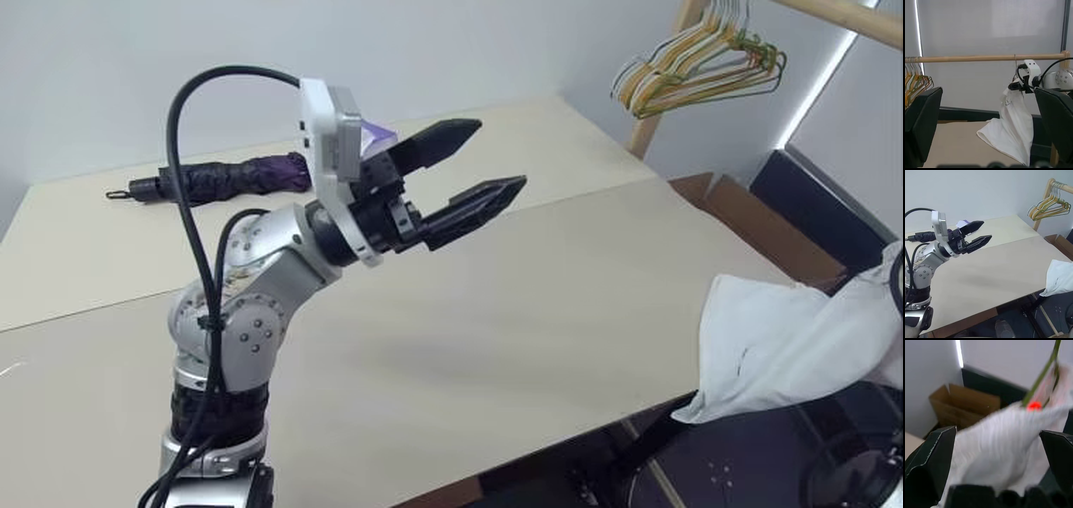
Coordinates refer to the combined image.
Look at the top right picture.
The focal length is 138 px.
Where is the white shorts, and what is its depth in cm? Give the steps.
Pixel: (1015, 115)
Endpoints: (1000, 151), (1028, 110)
Apparent size = sqrt((1028 - 1000)^2 + (151 - 110)^2) = 50 px
Actual size ≈ 18.3 cm
Depth = focal length * actual size / apparent size = 138 * 18.3 / 50 = 50.5 cm
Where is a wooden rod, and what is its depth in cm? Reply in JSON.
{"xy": [978, 57], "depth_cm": 66.1}
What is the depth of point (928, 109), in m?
0.07
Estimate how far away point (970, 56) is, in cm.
67.3
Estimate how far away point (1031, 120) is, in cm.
50.7
